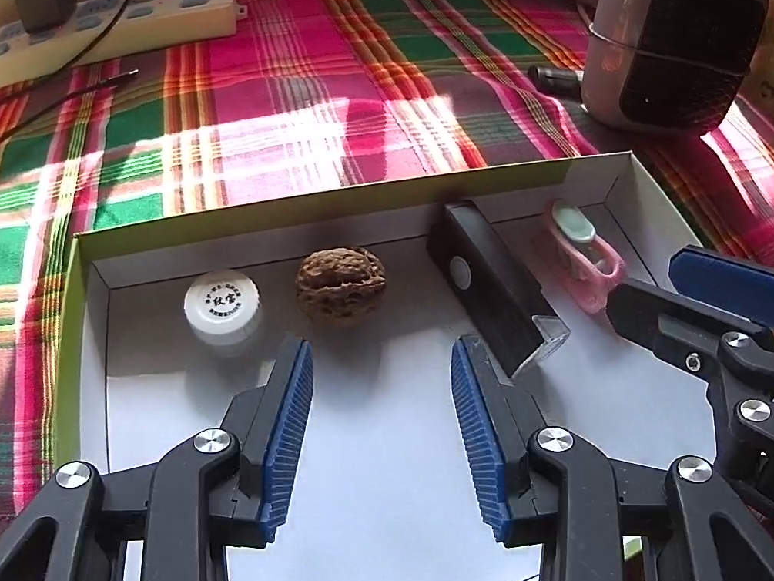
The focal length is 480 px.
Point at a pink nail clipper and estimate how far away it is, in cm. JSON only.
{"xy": [586, 254], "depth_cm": 18.4}
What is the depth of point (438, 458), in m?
0.14
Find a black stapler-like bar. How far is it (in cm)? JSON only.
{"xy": [486, 287], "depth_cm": 16.5}
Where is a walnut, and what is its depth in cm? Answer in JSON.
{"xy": [340, 283], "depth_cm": 15.8}
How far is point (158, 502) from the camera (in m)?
0.06
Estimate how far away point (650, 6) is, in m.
0.20
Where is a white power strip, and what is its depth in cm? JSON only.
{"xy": [89, 33], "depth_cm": 27.4}
